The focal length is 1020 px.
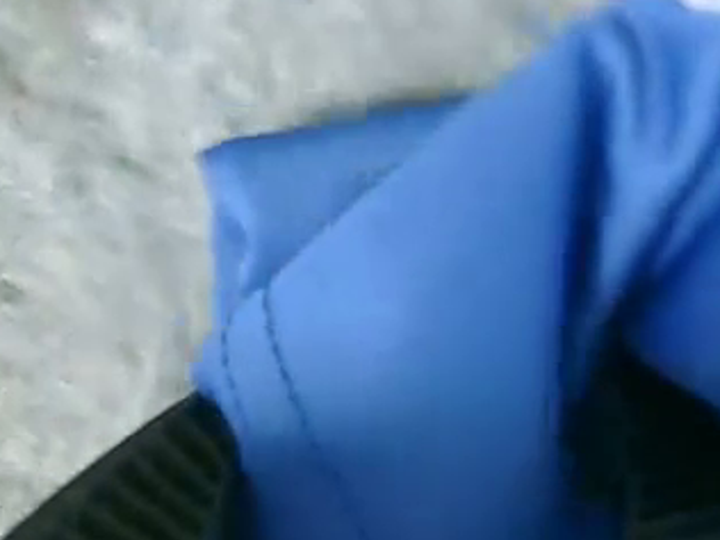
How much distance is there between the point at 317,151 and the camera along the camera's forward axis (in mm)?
119

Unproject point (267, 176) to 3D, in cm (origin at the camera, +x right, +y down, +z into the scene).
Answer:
(-1.1, -1.1, 12.0)

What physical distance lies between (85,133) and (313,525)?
54mm

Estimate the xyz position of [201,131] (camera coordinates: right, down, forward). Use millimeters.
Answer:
(-19, -17, 124)

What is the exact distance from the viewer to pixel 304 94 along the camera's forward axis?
0.119 m

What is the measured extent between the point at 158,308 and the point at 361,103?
0.042 meters

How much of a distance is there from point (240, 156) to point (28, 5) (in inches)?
1.15

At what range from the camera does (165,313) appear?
140 millimetres

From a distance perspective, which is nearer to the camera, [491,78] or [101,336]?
[491,78]

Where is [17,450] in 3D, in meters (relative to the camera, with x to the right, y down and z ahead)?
(-0.051, 0.027, 0.158)

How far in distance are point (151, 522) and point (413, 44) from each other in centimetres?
5.8

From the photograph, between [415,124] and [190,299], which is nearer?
[415,124]

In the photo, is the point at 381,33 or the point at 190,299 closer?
the point at 381,33

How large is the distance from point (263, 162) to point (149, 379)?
0.142ft

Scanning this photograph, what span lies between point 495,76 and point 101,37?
4.6 cm

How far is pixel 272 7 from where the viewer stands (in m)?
0.114

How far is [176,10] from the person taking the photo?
11.5 centimetres

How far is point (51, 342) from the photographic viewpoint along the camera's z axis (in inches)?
5.72

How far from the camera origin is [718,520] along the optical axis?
0.098 metres

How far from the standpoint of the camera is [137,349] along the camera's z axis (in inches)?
5.68

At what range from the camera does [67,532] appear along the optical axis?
9.8 centimetres
